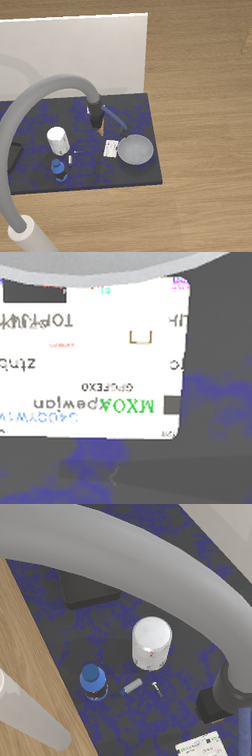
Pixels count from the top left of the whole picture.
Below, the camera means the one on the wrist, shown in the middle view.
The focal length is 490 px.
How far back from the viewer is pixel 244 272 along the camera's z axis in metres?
0.145

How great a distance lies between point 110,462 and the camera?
169 millimetres

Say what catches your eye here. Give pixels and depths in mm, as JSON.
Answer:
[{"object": "card", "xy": [47, 357], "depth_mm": 150}]

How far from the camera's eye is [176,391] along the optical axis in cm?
15.8

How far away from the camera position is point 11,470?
0.549ft

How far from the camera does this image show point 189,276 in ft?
0.471

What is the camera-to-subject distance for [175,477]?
0.173 meters
